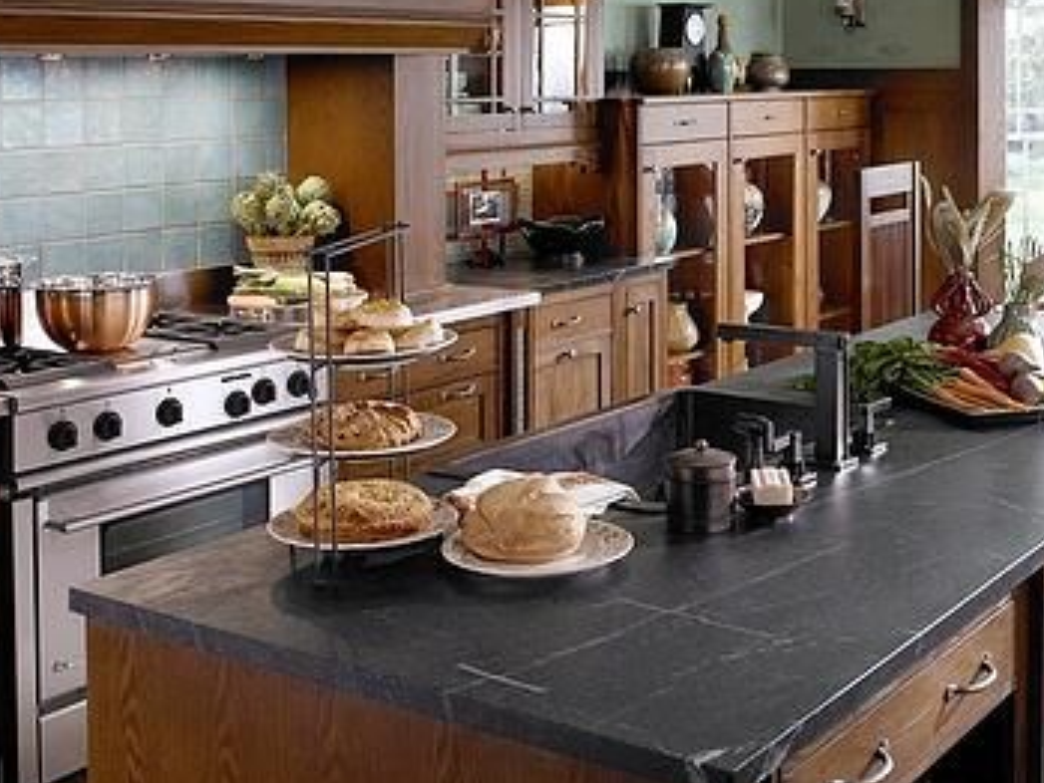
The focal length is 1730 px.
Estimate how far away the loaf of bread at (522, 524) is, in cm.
220.9
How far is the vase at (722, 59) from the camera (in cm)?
655.9
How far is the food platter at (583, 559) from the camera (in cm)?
223.0
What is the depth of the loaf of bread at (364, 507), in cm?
224.2
